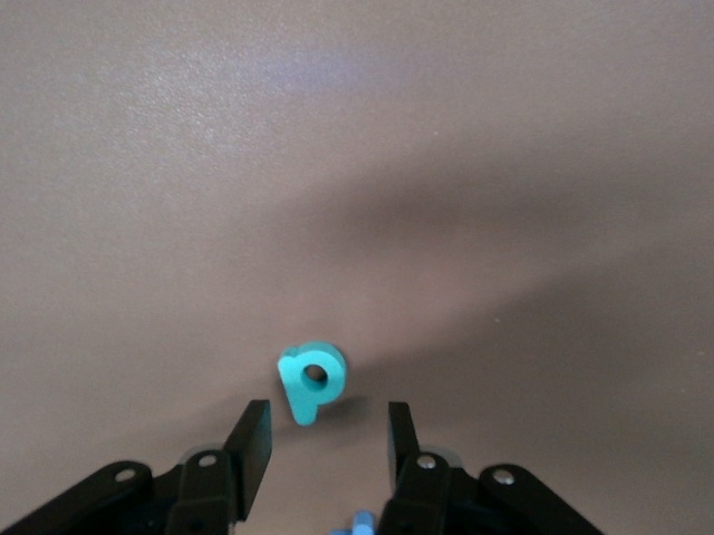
Comparing the point at column 340, row 488 and the point at column 256, row 143, the smaller distance from the camera belongs to the point at column 256, row 143.
The segment joining the point at column 340, row 488 and the point at column 346, row 137 has a length of 15.0 cm.
A string stretched from the point at column 142, row 232 to the point at column 677, row 297 would measure 20.9 cm.
Measured from the camera, the point at column 142, row 232 is 16.2 cm away.
The distance between the lens and the point at column 106, row 166 is 15.6 cm.
A straight line from the point at column 625, row 188 to the point at column 256, row 143 would be 13.5 cm long.
The point at column 677, row 297 appears at a camera distance of 16.8 cm.
